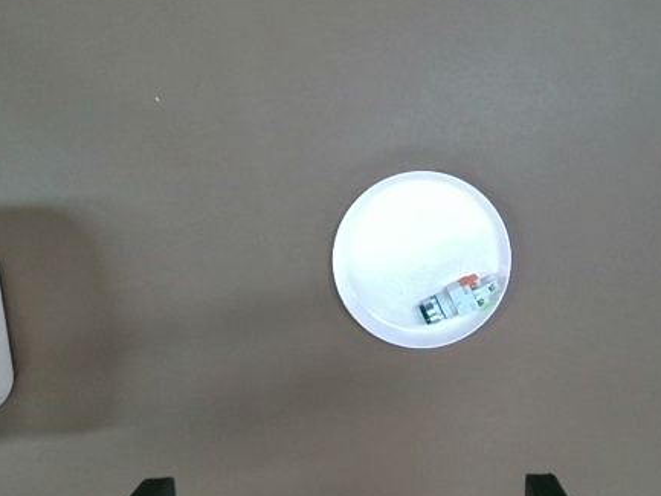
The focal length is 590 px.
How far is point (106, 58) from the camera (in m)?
0.604
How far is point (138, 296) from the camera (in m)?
0.638
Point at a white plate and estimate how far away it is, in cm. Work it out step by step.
Pixel: (422, 231)
Opposite edges: (333, 259), (510, 259)
Size in pixels = 510 - 333 = 177 px
Actual size ≈ 18.5 cm
Distance = focal length · actual size / size in pixels = 590 · 18.5 / 177 = 61.7 cm
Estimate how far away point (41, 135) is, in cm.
61.5
